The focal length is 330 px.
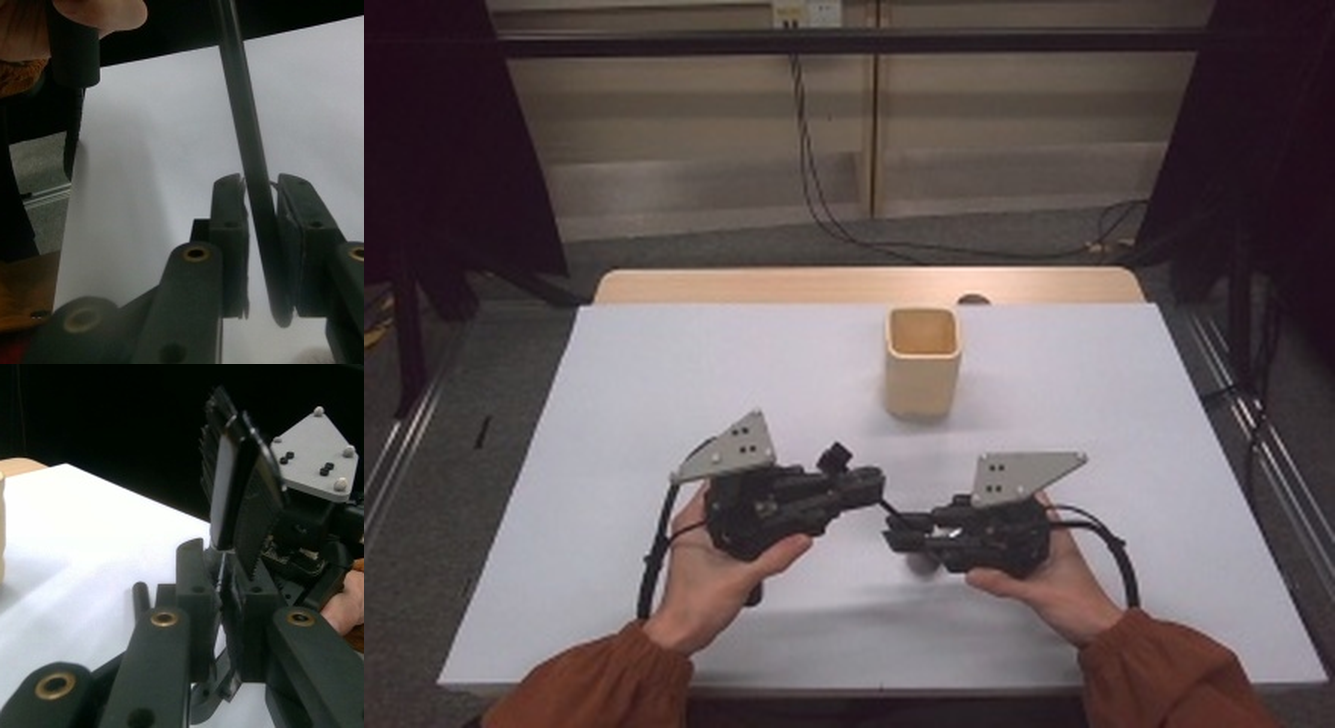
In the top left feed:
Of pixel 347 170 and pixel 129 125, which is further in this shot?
pixel 129 125

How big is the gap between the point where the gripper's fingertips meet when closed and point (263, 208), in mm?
26

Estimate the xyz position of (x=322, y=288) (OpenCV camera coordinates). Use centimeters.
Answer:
(3.1, 2.4, 7.0)

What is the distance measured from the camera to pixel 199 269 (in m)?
0.065

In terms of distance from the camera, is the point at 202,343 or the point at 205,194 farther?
the point at 205,194

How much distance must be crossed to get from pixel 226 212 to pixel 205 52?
41.9cm

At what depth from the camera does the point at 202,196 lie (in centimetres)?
24.1

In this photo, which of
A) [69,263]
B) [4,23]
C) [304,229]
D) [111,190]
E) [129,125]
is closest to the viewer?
[304,229]

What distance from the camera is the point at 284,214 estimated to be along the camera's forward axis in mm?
81

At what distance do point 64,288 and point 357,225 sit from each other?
0.592ft

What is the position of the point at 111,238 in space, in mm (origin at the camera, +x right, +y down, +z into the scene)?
(-46, 38, 229)

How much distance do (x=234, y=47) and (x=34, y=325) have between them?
250mm

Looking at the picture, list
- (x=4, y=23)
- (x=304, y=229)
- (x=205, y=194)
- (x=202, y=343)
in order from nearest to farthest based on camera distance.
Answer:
(x=202, y=343) → (x=304, y=229) → (x=4, y=23) → (x=205, y=194)

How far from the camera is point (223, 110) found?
32.8 cm

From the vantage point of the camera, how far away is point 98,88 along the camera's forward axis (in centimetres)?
42.8

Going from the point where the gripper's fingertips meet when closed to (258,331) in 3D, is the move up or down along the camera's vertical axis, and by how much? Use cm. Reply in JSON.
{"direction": "down", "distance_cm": 6.8}

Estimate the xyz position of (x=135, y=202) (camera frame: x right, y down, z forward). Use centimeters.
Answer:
(-3.3, 1.5, 25.2)

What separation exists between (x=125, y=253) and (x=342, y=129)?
0.657 feet

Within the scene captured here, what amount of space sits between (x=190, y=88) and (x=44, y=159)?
1.421 meters

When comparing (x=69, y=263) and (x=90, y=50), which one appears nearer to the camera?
(x=90, y=50)

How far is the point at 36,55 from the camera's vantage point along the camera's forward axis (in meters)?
0.191

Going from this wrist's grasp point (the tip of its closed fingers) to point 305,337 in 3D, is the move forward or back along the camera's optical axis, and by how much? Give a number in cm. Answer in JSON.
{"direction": "forward", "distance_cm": 4.1}

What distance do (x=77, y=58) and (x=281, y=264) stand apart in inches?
5.91

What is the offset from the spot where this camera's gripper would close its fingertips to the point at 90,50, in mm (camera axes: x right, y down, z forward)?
(-72, -74, 69)

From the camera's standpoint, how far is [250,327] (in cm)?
16.1

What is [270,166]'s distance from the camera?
0.819ft

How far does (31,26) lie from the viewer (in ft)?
0.593
